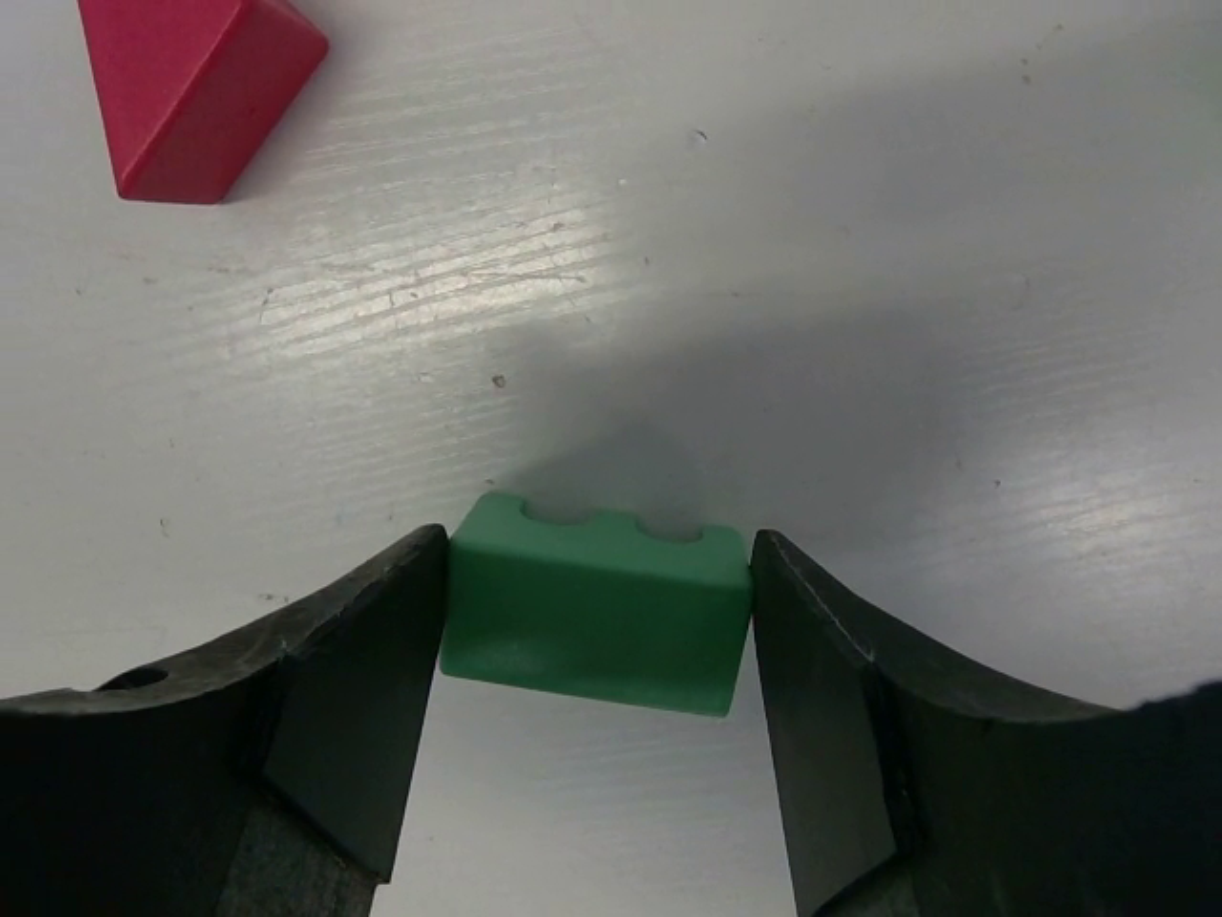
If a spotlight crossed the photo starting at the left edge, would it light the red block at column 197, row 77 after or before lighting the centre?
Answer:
Before.
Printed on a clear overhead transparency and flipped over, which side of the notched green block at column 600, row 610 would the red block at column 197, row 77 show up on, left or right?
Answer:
Right.
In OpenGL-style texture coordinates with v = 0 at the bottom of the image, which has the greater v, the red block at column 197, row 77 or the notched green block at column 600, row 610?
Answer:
The red block.
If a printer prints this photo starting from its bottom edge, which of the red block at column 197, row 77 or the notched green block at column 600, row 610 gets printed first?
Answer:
The notched green block.
